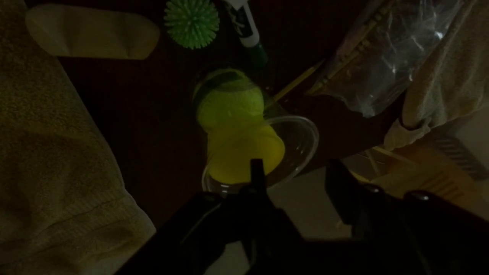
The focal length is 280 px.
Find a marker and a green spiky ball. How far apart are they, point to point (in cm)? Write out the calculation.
Marker: pixel (246, 28), depth ≈ 22.2 cm
Green spiky ball: pixel (191, 24), depth ≈ 19.6 cm
Gap across the image ≈ 3.9 cm
Depth gap = 22.2 − 19.6 = 2.6 cm
Distance = √(gap across the image² + depth gap²) = √(3.9² + 2.6²) = 4.7 cm
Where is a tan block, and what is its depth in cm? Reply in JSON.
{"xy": [93, 32], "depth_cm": 18.1}
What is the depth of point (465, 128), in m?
1.740
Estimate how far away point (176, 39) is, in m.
0.203
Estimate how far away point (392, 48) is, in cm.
29.3
